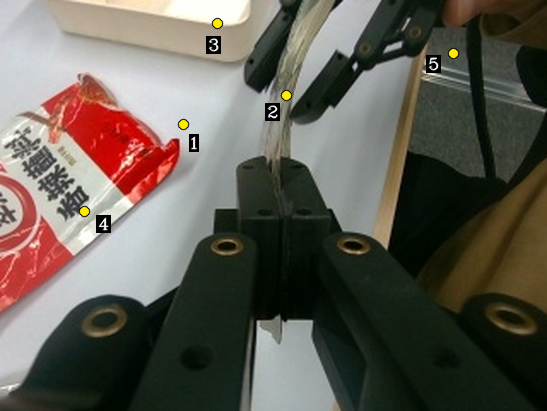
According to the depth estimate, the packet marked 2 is 0.109 m from the camera.
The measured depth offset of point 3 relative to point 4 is 0.044 m.
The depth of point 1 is 0.332 m.
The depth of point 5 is 1.332 m.
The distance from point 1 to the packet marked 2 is 0.242 m.
